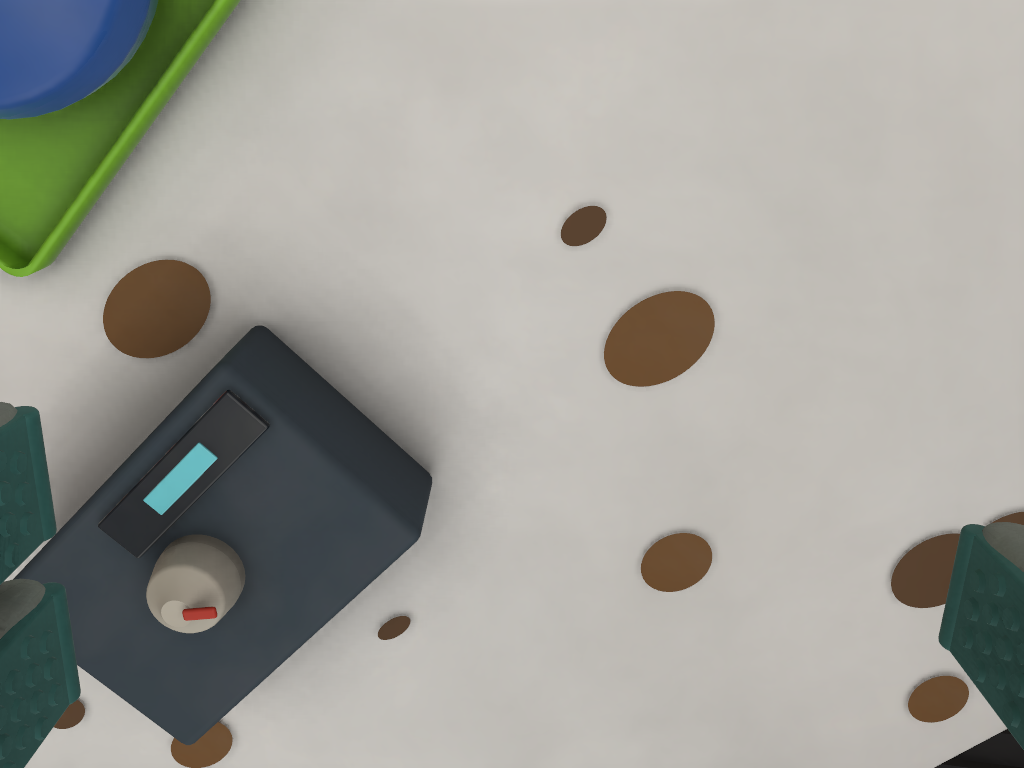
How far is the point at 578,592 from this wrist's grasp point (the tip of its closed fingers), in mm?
267

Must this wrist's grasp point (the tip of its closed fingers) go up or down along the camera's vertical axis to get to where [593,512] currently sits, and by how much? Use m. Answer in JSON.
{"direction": "down", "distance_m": 0.026}

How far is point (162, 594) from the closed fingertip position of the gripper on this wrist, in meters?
0.215

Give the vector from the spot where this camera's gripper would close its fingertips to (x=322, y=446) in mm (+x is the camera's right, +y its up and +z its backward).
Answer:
(-62, 4, -187)

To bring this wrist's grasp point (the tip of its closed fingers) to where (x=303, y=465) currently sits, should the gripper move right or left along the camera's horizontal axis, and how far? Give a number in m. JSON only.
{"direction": "left", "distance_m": 0.068}

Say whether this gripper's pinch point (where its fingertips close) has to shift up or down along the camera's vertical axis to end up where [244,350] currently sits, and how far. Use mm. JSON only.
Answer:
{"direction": "up", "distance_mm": 36}

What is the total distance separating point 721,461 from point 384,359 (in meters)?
0.135

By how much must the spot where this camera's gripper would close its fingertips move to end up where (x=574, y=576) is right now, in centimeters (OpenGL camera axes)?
(2.6, -5.3, -25.6)

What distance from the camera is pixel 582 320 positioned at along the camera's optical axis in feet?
1.149

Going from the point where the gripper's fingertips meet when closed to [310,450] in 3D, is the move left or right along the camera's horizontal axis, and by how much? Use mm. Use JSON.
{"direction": "left", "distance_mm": 66}

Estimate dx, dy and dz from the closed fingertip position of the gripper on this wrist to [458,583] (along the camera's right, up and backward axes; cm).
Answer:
(-2.1, -5.6, -25.8)

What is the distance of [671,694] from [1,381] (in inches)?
11.67

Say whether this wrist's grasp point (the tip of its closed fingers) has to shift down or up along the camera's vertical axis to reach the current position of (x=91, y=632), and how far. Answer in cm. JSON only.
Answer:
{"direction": "down", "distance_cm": 6.4}

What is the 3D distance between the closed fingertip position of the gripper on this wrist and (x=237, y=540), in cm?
22.0

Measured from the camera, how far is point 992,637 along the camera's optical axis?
0.390ft

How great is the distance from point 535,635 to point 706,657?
0.237 ft

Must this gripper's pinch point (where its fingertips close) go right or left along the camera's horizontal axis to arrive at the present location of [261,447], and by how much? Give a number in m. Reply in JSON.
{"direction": "left", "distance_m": 0.082}

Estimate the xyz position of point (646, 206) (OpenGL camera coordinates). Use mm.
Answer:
(47, 62, -336)

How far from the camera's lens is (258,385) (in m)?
0.313

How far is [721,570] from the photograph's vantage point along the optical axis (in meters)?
0.384
